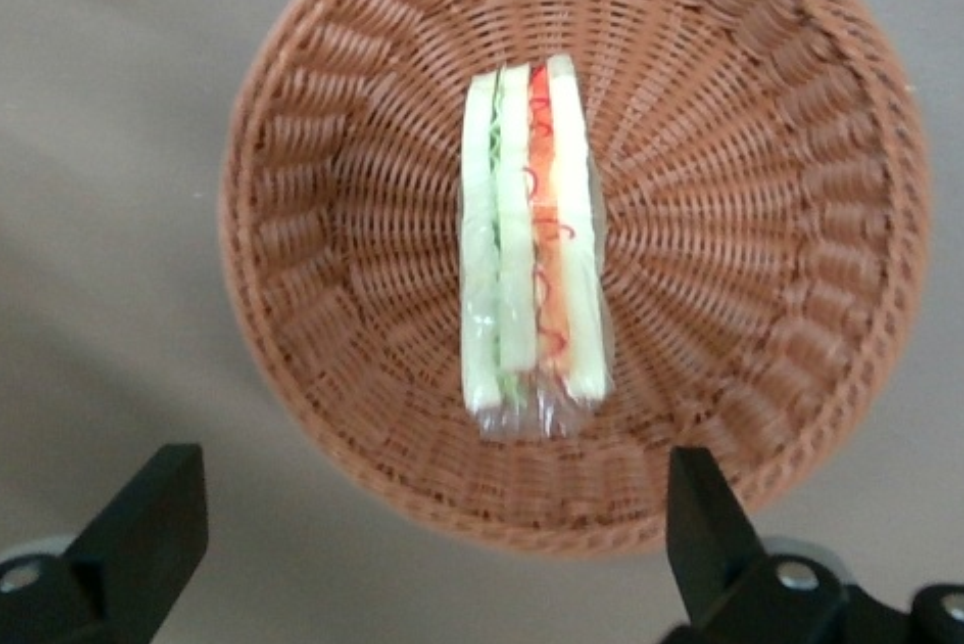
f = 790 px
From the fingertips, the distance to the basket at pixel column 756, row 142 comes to 242 millimetres.
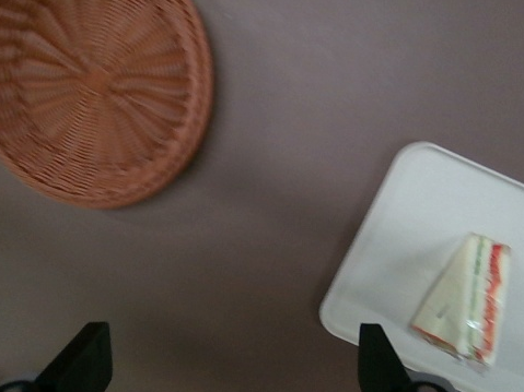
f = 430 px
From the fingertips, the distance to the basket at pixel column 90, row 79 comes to 439 millimetres.
